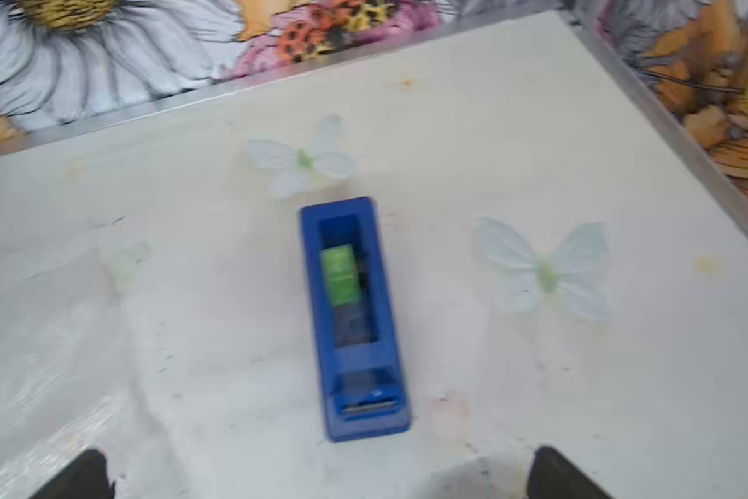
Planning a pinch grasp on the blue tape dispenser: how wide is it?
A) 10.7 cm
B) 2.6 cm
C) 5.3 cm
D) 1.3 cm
C) 5.3 cm
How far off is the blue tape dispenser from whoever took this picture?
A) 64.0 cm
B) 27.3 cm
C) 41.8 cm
B) 27.3 cm
